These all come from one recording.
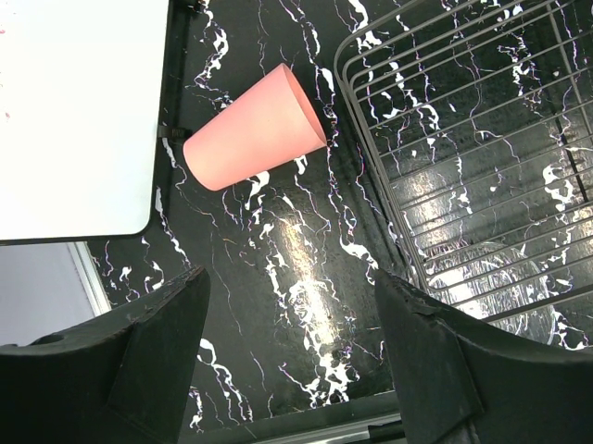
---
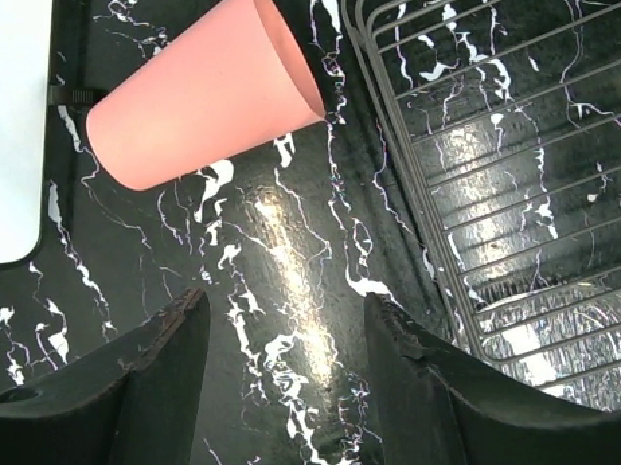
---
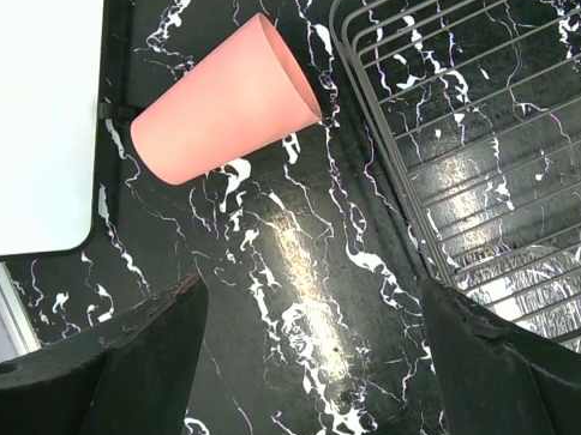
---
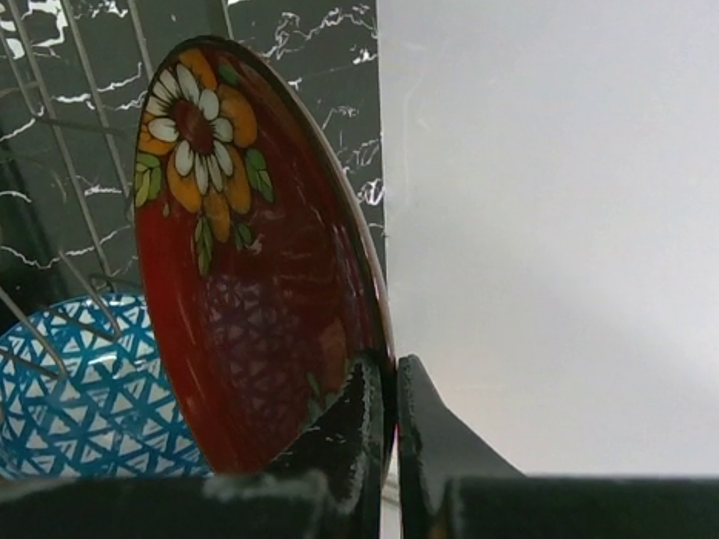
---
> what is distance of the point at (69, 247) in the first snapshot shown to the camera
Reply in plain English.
The estimated depth of the point at (69, 247) in the first snapshot shown from the camera is 18.0 in.
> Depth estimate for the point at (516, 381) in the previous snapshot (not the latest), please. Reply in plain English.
The z-distance from the camera to the point at (516, 381) in the previous snapshot (not the latest) is 3.0 in.
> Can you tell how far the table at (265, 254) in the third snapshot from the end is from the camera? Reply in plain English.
From the look of it, the table at (265, 254) in the third snapshot from the end is 14.8 in from the camera.
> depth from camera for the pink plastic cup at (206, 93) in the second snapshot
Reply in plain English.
The distance from the camera to the pink plastic cup at (206, 93) in the second snapshot is 11.1 in.
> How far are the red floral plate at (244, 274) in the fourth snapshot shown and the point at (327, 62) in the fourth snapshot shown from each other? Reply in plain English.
The distance of the red floral plate at (244, 274) in the fourth snapshot shown from the point at (327, 62) in the fourth snapshot shown is about 14.1 in.
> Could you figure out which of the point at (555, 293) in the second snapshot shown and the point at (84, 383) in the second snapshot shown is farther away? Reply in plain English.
Seen from the camera, of the point at (555, 293) in the second snapshot shown and the point at (84, 383) in the second snapshot shown the further one is the point at (555, 293) in the second snapshot shown.
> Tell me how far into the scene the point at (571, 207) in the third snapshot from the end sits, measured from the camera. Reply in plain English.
The depth of the point at (571, 207) in the third snapshot from the end is 13.9 in.
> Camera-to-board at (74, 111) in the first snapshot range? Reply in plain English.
The depth of the board at (74, 111) in the first snapshot is 13.1 in.
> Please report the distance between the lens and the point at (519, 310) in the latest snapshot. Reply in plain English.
The point at (519, 310) in the latest snapshot sits 23.9 in from the camera.
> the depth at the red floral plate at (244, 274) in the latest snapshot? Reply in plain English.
Relative to the camera, the red floral plate at (244, 274) in the latest snapshot sits at a depth of 7.4 in.
